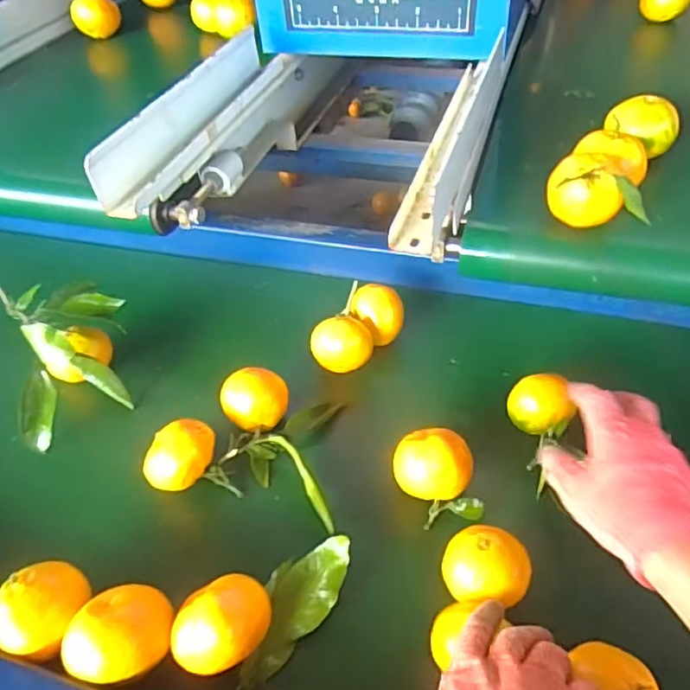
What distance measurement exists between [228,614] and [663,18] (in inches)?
35.81

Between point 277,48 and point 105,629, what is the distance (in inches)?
26.67

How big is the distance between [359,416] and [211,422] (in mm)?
147

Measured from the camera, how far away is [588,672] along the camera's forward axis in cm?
38.2

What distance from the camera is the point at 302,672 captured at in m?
0.44

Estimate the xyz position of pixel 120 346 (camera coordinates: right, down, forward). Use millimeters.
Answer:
(-245, 1, 654)

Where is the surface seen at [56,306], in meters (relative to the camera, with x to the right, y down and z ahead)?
(-0.294, -0.039, 0.609)

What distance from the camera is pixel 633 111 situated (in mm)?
562

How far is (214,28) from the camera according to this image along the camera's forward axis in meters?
0.88

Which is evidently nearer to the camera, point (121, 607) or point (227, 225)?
point (121, 607)

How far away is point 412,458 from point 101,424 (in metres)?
0.32

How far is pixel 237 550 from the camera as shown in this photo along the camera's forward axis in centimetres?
51.0

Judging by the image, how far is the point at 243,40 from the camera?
712mm

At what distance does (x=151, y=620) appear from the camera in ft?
1.35

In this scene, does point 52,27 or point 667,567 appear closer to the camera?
point 667,567

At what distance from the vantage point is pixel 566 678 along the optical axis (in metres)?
0.33

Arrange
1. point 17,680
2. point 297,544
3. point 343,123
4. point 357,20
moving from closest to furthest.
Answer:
point 17,680
point 297,544
point 357,20
point 343,123

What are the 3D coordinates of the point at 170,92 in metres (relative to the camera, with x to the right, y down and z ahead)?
(-0.173, -0.250, 0.594)

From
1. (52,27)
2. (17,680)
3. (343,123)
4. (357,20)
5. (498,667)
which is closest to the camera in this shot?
(498,667)

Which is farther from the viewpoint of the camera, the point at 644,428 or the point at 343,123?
the point at 343,123

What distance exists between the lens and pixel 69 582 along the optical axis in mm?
436

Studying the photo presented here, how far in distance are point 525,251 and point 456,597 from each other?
0.29 metres

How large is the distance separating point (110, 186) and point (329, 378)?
27.6 centimetres
